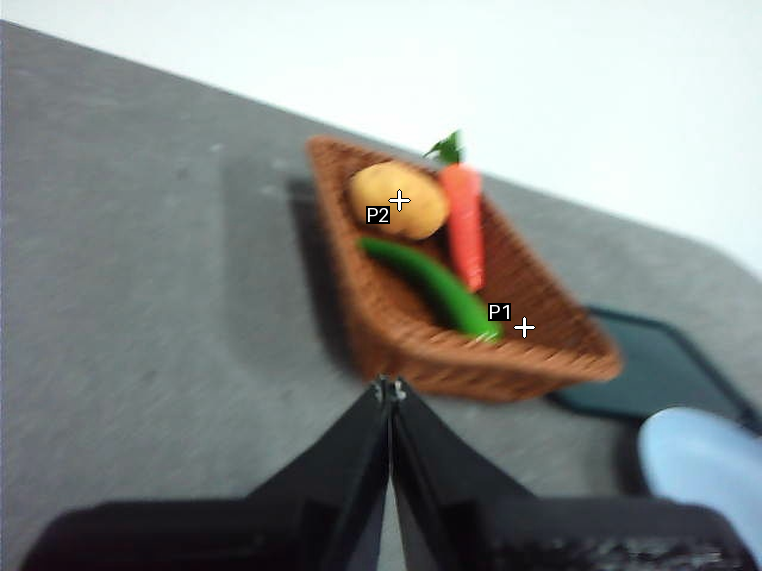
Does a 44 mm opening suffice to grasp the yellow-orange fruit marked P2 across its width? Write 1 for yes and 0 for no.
0
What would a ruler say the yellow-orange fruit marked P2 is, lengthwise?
93 mm
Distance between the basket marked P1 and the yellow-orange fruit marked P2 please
150 mm
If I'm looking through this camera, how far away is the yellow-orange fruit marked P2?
465 mm
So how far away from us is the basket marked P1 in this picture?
425 mm
